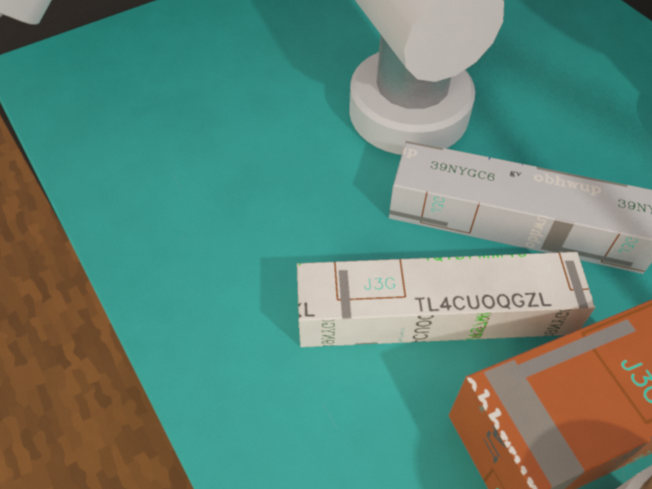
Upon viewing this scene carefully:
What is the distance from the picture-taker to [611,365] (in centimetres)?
36.8

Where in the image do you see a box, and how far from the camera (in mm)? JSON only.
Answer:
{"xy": [442, 299], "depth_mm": 421}

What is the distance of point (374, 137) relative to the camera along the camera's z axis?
0.54 meters

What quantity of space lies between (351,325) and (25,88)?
1.259 ft

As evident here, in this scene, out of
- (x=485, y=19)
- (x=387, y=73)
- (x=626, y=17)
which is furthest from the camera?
(x=626, y=17)

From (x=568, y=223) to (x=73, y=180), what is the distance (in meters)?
0.38

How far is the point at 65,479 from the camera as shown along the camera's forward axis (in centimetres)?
119.8

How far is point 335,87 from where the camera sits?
0.59 metres

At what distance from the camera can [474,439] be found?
0.39 meters

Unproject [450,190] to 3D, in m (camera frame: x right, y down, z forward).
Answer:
(0.089, -0.039, 0.470)

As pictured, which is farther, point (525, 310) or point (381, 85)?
point (381, 85)

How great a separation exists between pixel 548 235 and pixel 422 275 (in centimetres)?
10.8

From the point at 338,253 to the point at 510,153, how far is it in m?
0.18

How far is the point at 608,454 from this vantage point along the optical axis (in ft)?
1.11

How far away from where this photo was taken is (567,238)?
46.8cm

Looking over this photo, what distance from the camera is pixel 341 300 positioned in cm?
42.0

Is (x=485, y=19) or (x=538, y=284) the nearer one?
(x=538, y=284)

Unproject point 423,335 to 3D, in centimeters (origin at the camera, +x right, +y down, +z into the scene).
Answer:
(6.5, 6.1, 43.8)
